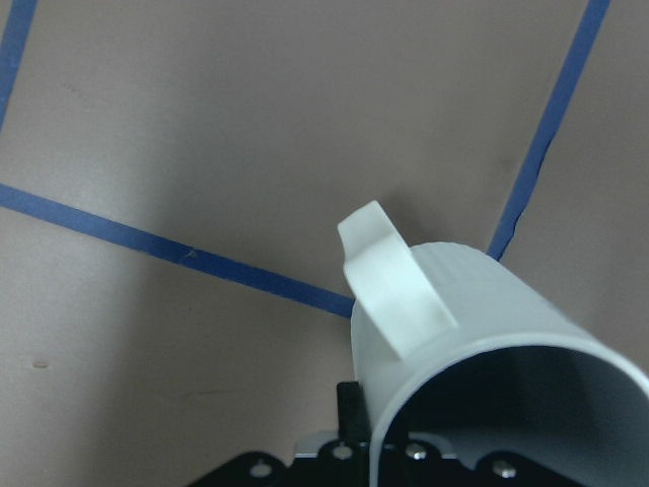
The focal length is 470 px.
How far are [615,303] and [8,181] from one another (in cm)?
30.0

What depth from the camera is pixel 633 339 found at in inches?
9.59

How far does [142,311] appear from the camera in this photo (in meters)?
0.225

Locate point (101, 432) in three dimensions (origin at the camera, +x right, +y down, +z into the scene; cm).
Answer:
(-11.3, 9.5, 23.3)

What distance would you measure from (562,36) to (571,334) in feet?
0.466

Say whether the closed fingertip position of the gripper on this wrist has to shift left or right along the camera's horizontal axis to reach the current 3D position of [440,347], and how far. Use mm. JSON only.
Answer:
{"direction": "right", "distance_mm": 19}

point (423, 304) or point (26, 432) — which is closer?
point (423, 304)

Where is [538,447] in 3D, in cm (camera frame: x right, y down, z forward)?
(7.5, 7.3, 16.7)

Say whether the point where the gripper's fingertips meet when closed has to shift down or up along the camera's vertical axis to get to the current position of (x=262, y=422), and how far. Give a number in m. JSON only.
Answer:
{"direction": "down", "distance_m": 0.033}

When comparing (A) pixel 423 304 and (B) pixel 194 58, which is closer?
(A) pixel 423 304

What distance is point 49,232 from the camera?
217 mm

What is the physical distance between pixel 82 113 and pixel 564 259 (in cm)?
23.9

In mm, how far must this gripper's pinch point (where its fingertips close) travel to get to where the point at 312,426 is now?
89

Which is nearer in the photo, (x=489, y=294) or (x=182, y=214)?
(x=489, y=294)

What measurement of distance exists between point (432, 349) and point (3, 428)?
0.223 m

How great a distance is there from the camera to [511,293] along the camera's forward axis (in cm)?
17.1

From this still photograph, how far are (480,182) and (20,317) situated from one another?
0.750 ft

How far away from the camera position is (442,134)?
0.726 ft

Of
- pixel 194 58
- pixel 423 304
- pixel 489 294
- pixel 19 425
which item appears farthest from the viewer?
pixel 19 425

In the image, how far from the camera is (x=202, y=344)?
9.03 inches

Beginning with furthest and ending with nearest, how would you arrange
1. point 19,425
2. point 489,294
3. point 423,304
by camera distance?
point 19,425 > point 489,294 > point 423,304

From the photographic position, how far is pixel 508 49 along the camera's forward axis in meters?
0.217

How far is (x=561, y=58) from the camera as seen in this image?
0.220 meters

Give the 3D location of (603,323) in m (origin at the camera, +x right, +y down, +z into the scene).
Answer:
(0.142, 0.041, 0.241)

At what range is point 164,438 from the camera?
23.6cm

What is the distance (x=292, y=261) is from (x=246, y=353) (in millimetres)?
52

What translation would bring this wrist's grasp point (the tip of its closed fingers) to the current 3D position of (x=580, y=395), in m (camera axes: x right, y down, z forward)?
(0.075, -0.006, 0.001)
